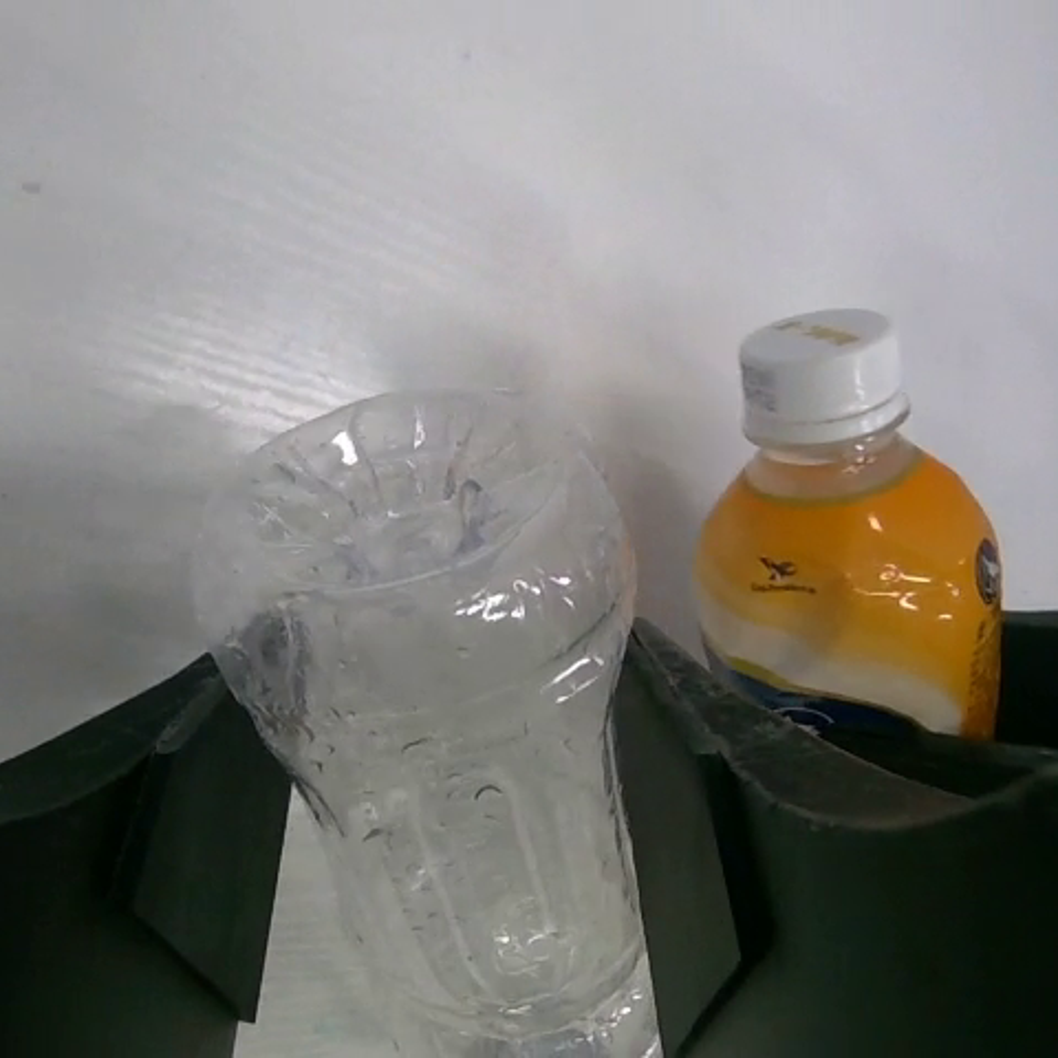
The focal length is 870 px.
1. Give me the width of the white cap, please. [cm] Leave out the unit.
2.8
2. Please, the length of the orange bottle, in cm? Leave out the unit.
8.2
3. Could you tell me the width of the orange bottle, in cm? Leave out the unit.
5.4
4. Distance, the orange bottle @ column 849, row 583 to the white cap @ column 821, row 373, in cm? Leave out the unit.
4.0
